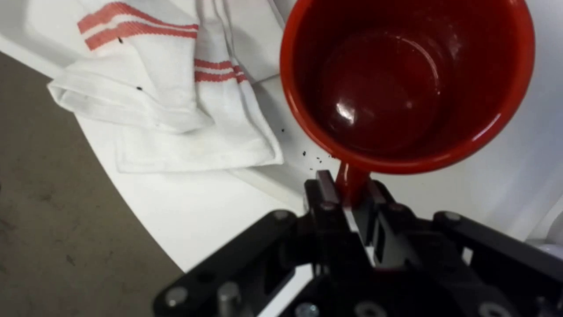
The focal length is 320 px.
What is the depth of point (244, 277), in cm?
9.2
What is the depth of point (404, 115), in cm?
16.2
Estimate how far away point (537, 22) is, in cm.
21.0
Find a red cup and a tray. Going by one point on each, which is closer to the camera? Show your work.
Red cup: at (407, 69), depth ≈ 16.1 cm
Tray: at (501, 187), depth ≈ 23.4 cm
Comparison: 16.1 < 23.4
Closer to the camera: red cup
